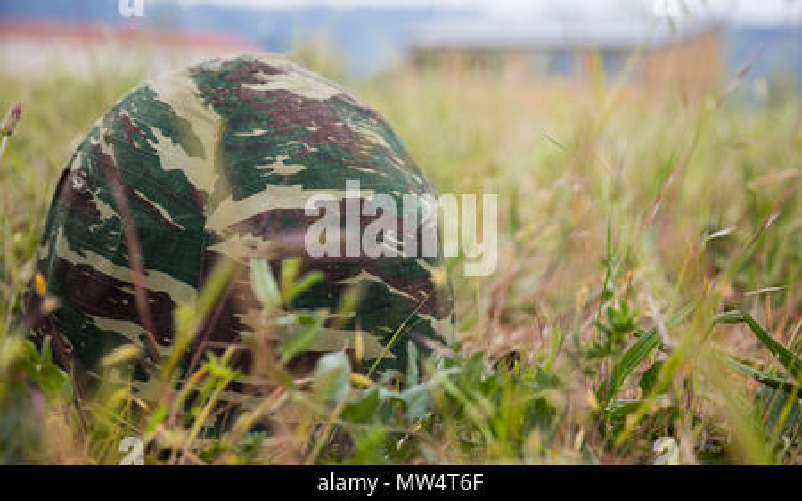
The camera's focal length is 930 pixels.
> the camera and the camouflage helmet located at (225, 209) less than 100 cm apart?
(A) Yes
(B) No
A
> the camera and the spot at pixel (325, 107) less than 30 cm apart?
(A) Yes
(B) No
B
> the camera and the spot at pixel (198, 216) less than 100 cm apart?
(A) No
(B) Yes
B
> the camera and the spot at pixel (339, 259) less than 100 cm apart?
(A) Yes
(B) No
A
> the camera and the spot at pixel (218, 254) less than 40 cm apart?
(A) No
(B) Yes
A
